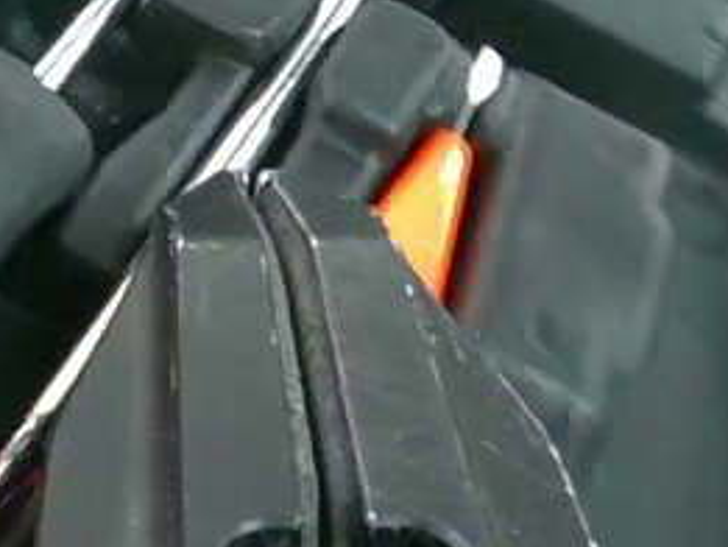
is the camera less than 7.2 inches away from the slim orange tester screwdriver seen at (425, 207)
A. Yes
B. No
A.

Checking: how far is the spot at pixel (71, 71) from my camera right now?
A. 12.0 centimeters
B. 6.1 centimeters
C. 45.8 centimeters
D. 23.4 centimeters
A.

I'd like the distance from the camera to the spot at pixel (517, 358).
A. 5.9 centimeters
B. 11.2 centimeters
B.

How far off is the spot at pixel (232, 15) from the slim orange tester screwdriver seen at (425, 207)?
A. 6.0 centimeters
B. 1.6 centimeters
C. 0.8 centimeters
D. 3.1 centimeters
D.

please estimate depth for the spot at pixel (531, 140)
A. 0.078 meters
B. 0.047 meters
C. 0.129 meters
C.

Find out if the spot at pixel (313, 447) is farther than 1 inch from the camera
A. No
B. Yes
B.

